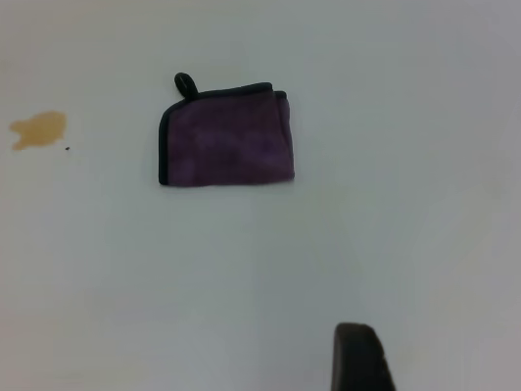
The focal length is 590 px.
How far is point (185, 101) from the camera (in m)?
0.61
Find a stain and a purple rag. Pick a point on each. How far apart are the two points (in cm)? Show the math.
Stain: at (41, 128), depth ~ 59.7 cm
Purple rag: at (224, 137), depth ~ 57.5 cm
Difference across the image ~ 18.3 cm
Depth difference = 59.7 - 57.5 = 2.2 cm
Distance = sqrt(difference across the image**2 + depth difference**2) = sqrt(18.3**2 + 2.2**2) = 18.4 cm
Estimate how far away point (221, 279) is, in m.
0.51
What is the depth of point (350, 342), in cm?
11.7
